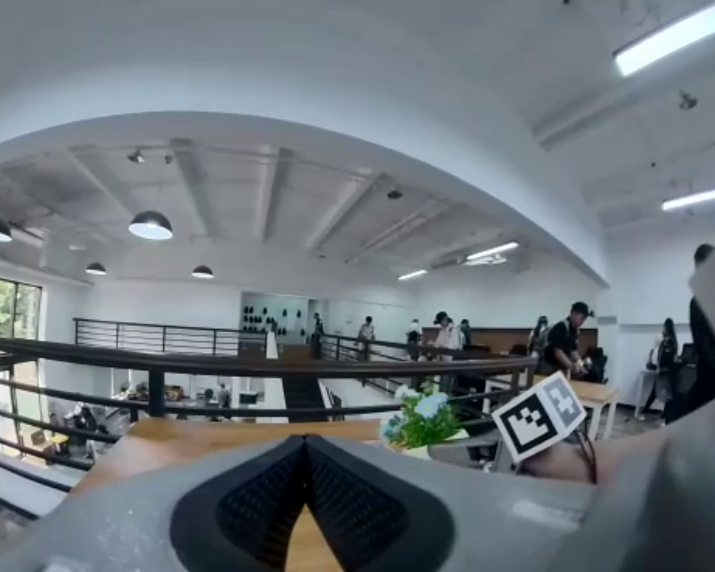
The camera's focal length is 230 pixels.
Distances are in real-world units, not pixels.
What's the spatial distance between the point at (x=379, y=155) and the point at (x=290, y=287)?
593 centimetres
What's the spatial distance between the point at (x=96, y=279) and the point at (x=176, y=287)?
267 centimetres
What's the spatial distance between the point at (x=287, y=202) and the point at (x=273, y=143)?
400 centimetres
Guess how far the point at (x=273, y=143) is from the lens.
127 centimetres
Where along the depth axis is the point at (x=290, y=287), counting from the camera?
689 centimetres
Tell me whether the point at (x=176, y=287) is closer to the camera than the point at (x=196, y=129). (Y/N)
N
